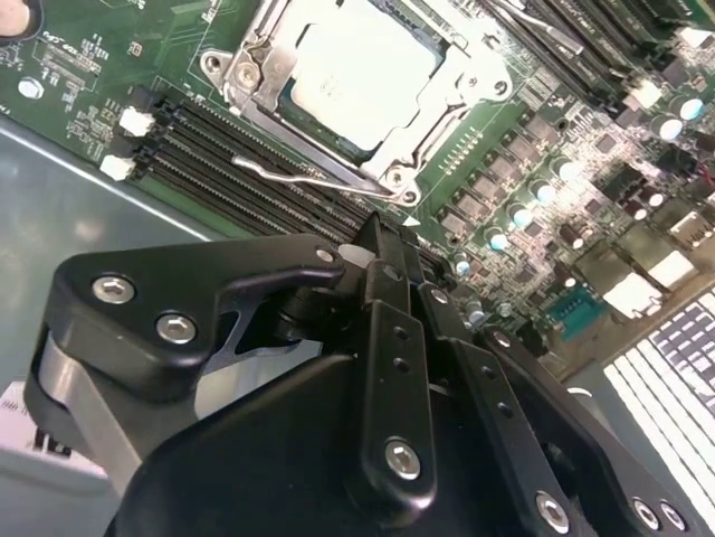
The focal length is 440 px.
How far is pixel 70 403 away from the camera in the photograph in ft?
0.240

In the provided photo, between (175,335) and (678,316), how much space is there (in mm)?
209

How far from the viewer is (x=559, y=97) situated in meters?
0.177

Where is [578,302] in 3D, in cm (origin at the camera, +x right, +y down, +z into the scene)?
(11.4, 1.9, 22.7)

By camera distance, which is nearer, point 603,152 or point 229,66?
point 229,66

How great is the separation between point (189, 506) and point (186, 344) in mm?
25

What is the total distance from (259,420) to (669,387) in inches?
7.27

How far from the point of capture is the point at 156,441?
6.5cm

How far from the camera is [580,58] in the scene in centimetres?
16.7

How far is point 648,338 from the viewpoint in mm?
199

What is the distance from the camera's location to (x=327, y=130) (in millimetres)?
177

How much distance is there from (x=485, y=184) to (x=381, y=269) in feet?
0.286

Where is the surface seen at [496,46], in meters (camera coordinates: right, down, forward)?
(0.053, -0.082, 0.165)

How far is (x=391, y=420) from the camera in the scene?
71mm

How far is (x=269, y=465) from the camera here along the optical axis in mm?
62

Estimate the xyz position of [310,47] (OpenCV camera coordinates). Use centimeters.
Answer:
(-1.6, -7.8, 15.8)

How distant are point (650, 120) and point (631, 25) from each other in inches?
1.61

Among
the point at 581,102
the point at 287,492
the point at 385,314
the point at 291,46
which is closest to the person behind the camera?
the point at 287,492

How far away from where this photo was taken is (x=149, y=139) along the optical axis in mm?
168

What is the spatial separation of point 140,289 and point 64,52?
13.9cm

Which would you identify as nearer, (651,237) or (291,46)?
(291,46)

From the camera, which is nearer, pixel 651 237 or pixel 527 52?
pixel 527 52

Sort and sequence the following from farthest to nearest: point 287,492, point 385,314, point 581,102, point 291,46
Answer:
point 581,102 > point 291,46 > point 385,314 > point 287,492
